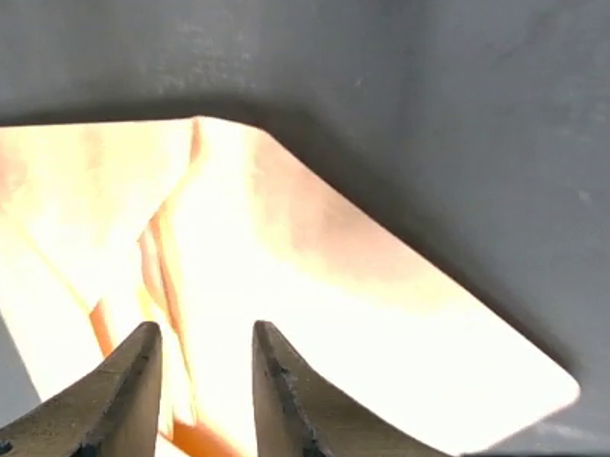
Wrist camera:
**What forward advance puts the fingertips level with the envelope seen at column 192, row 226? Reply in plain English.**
Close to 3.8 centimeters.

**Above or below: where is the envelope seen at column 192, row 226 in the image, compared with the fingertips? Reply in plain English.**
The envelope seen at column 192, row 226 appears above the fingertips in the image.

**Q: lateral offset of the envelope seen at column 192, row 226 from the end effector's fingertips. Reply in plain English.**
It comes to 0.4 centimeters to the left.

